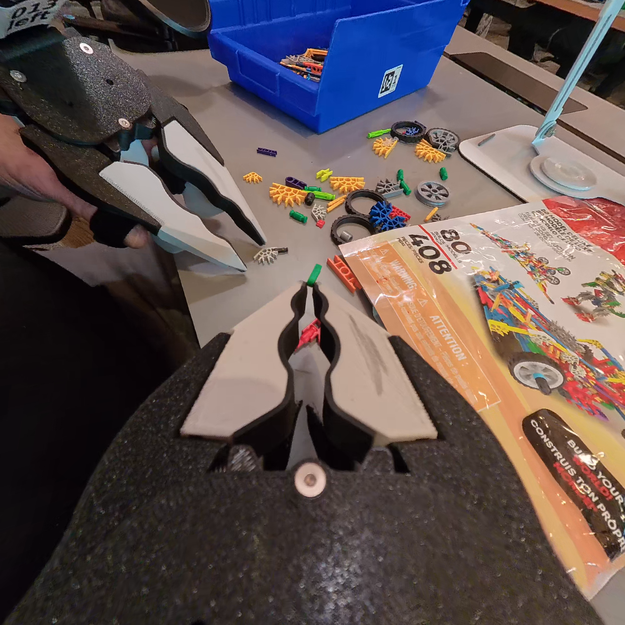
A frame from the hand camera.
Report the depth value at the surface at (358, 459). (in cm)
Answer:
approx. 7.4cm
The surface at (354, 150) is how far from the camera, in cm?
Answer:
approx. 32.5cm
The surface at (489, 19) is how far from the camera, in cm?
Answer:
approx. 195.0cm
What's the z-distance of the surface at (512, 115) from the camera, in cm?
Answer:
approx. 40.8cm
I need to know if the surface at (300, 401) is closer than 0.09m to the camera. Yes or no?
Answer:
no
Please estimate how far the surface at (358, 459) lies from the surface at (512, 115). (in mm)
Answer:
approx. 567mm
